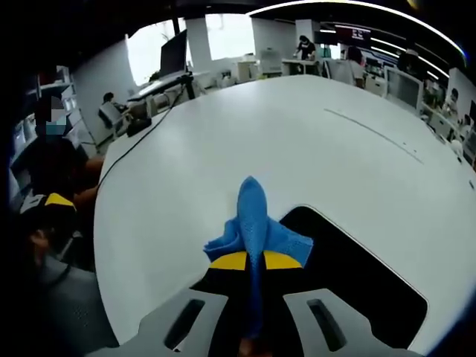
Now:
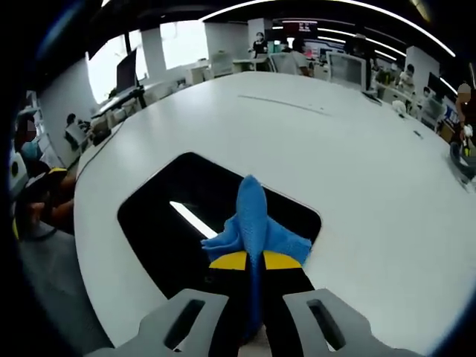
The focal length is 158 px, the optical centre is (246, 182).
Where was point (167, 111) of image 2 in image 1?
[232, 110]
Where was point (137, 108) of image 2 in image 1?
[182, 97]
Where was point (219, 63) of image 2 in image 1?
[267, 60]
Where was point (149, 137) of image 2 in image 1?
[214, 149]
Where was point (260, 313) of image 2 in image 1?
on the gripper
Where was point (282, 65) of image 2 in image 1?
[336, 72]
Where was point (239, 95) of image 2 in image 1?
[325, 108]
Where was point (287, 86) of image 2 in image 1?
[366, 106]
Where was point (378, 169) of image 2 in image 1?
out of view
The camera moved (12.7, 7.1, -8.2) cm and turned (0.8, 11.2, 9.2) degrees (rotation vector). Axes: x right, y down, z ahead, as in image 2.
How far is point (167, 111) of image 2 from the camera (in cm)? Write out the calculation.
Match in image 1: (232, 110)
Lens distortion: too large to triangulate
Depth by eye: about 44.5 cm
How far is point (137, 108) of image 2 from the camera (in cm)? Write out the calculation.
Match in image 1: (182, 97)
Lens distortion: too large to triangulate
Depth by eye: about 90.1 cm
